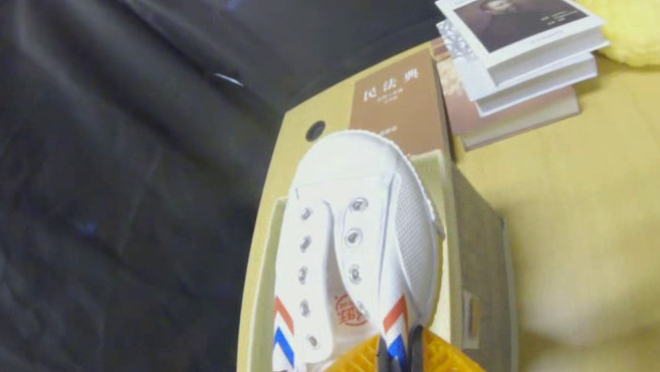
In the real scene, the spot at (157, 113) and the spot at (581, 308) are separated by 943 mm, point to point.
The range from the camera to the spot at (484, 108) is 369 mm.
Behind the spot at (474, 19), at a greater camera distance, sits the spot at (122, 230), by 251 mm.
In camera coordinates, the spot at (581, 308) has a depth of 228 mm.
